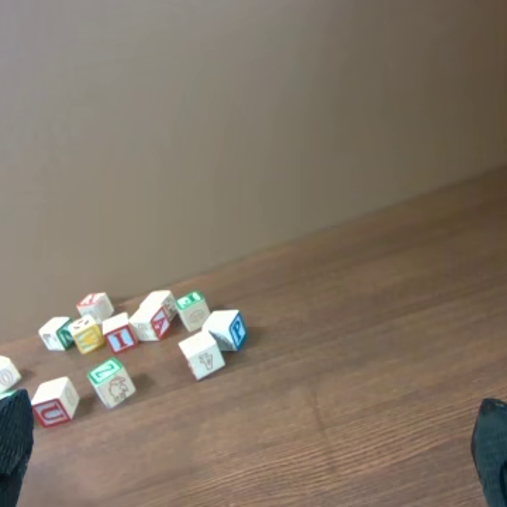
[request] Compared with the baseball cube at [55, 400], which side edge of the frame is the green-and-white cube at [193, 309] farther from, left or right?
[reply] left
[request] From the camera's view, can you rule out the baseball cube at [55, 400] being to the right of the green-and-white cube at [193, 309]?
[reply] yes
